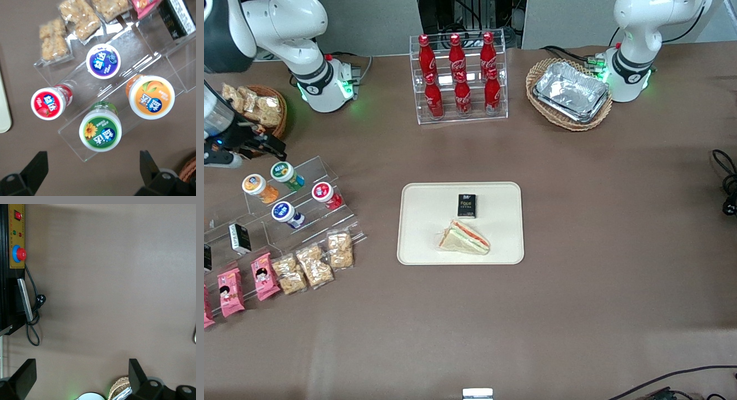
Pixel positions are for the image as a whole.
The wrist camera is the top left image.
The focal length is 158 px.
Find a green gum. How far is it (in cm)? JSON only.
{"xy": [100, 130], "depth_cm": 20.2}
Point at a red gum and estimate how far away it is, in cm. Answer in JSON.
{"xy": [49, 102], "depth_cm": 26.2}
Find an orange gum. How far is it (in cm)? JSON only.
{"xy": [152, 96], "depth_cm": 19.2}
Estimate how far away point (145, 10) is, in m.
0.339
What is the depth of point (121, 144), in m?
0.452
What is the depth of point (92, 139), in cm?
20.5
